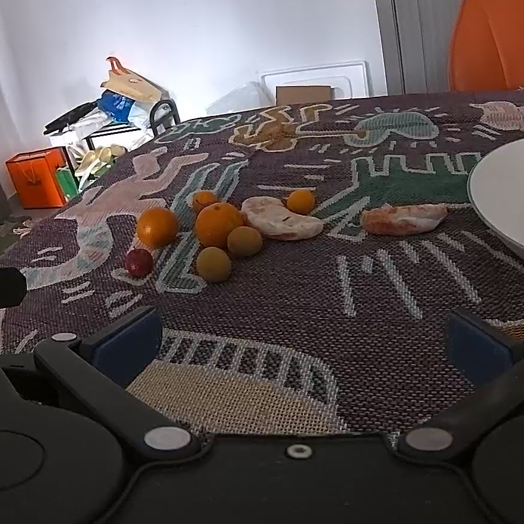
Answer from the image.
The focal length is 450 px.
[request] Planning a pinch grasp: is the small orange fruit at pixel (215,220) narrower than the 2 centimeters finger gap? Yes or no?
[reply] No.
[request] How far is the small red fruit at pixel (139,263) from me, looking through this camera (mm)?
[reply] 357 millimeters.
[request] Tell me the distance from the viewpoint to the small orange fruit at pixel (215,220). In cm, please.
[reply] 36.8 centimeters.
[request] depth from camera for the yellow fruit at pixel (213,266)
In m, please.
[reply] 0.334 meters.
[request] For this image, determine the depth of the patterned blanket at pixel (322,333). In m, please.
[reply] 0.272 meters.
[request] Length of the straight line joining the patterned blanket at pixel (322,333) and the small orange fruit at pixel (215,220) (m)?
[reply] 0.144 meters.
